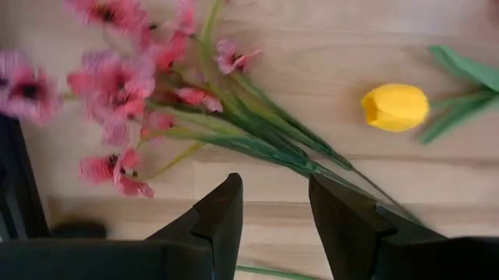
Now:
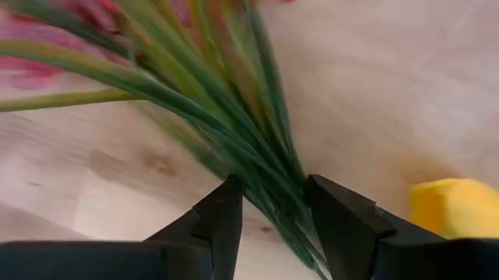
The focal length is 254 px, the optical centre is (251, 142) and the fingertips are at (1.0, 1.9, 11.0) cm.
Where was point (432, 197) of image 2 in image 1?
[371, 104]
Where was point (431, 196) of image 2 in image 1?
[370, 103]
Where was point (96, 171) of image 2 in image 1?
[199, 160]
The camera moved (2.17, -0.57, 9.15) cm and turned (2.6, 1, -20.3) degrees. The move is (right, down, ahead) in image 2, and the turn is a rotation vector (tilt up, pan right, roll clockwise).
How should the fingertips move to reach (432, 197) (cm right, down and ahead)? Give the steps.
Match in image 1: (371, 104)
Lens distortion: small
Without the rotation = (371, 104) rotated by (-2.6, -1, 20.3) degrees = (369, 158)
Disparity in x = 369 - 432 = -63 px
Pixels from centre = 369 - 251 = 118 px
Depth = (focal length × move right - pixels from centre × move ahead) / disparity = (254 × 2.17 - 118 × 9.15) / (-63) = (551.18 - 1079.7) / (-63) = -528.52 / (-63) = 8.4 cm
Right of the camera = (x - centre x) × depth / focal length = (432 - 251) × 8.4 / 254 = 6.0 cm
Down from the camera = (y - centre y) × depth / focal length = (197 - 142) × 8.4 / 254 = 1.8 cm
From the fingertips = (right, down, depth) - fingertips = (6.0, 1.8, 8.4) - (1.0, 1.9, 11.0) = (5.0, -0.1, -2.6) cm
Would closing now pinch that exact spot? no
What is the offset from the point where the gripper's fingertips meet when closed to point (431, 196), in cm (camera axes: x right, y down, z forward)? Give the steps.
Match in image 1: (370, 103)
Lens distortion: small
Without the rotation = (370, 103) rotated by (-2.6, -1, 20.3) degrees = (369, 157)
Disparity in x = 369 - 431 = -62 px
Pixels from centre = 369 - 251 = 118 px
Depth = (focal length × move right - pixels from centre × move ahead) / disparity = (254 × 2.17 - 118 × 9.15) / (-62) = (551.18 - 1079.7) / (-62) = -528.52 / (-62) = 8.5 cm
Right of the camera = (x - centre x) × depth / focal length = (431 - 251) × 8.5 / 254 = 6.0 cm
Down from the camera = (y - centre y) × depth / focal length = (196 - 142) × 8.5 / 254 = 1.8 cm
From the fingertips = (right, down, depth) - fingertips = (6.0, 1.8, 8.5) - (1.0, 1.9, 11.0) = (5.0, -0.1, -2.5) cm
Would closing now pinch that exact spot? no
